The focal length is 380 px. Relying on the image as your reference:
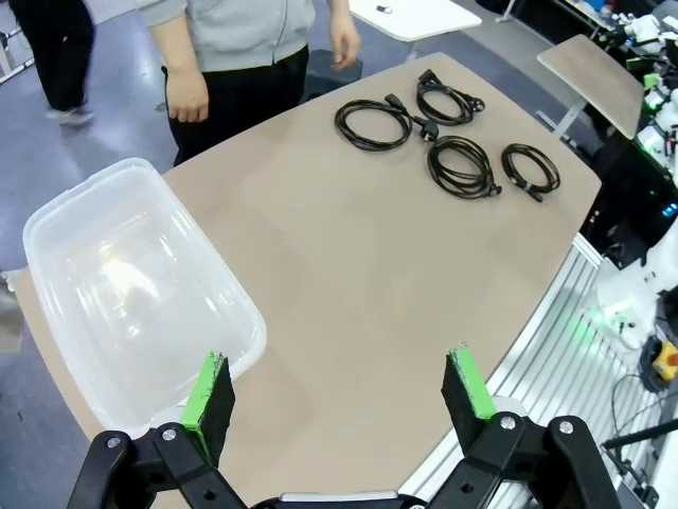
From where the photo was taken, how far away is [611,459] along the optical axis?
60.5cm

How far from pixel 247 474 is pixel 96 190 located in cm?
42.0

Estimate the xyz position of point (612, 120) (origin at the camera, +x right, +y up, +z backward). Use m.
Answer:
(1.192, 0.613, -1.281)

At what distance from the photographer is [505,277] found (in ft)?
2.07

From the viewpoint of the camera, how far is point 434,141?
2.509 ft

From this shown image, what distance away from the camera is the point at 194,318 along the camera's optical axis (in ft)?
1.60

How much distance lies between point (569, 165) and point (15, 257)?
2.17 meters

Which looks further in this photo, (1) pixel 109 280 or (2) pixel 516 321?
(2) pixel 516 321

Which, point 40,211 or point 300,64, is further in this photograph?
point 300,64

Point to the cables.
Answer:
(434, 169)

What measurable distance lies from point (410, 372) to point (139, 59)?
8.483 feet

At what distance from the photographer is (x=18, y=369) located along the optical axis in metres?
1.11

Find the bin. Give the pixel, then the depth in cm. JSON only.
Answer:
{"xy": [246, 319], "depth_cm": 41.4}

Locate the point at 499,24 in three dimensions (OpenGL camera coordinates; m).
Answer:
(1.666, 2.436, -3.182)

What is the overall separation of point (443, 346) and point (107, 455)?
1.713 ft

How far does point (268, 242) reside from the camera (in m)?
0.58

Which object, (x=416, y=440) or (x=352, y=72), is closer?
(x=416, y=440)

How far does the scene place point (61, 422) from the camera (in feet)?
3.54

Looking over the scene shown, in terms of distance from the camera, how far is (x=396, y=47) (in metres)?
2.49
